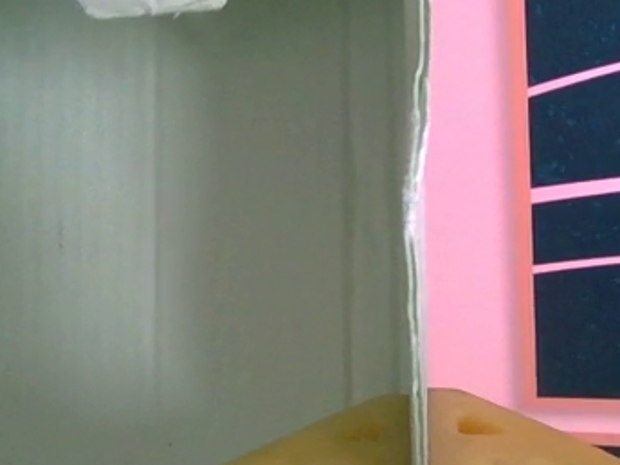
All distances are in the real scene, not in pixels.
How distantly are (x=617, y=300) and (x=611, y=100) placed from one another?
14.5 centimetres

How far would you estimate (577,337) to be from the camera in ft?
1.641

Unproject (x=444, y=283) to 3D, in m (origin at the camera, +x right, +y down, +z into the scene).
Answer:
(0.097, 0.037, 0.509)

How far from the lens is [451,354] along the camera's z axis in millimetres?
532

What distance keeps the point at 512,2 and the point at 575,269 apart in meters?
0.188

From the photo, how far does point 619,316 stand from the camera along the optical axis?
485 millimetres

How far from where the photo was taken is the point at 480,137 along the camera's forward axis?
0.456 meters

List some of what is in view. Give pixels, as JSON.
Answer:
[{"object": "paper box wall", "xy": [96, 269]}]

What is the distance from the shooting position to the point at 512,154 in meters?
0.455

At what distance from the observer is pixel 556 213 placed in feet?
1.524

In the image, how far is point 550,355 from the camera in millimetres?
512

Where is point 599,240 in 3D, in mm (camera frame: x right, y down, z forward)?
(196, 6, 465)

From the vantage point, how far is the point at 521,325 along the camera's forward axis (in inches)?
19.97

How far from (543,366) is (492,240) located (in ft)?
0.357

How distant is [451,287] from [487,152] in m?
0.106
